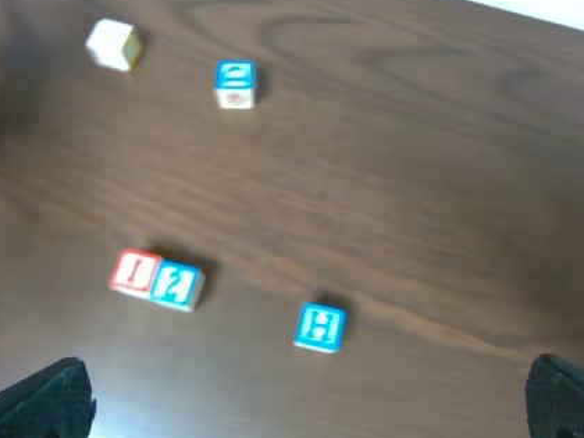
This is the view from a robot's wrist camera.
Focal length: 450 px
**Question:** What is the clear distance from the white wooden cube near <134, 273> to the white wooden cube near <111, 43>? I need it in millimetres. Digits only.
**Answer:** 182

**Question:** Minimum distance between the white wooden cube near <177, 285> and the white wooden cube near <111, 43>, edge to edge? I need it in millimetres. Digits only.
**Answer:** 197

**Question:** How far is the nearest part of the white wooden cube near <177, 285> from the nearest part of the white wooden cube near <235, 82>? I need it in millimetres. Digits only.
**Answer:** 152

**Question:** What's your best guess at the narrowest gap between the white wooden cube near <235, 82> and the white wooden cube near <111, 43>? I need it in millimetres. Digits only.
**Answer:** 85

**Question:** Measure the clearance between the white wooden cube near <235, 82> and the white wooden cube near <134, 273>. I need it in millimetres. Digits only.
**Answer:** 149

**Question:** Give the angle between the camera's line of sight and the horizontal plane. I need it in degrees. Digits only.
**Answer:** 71

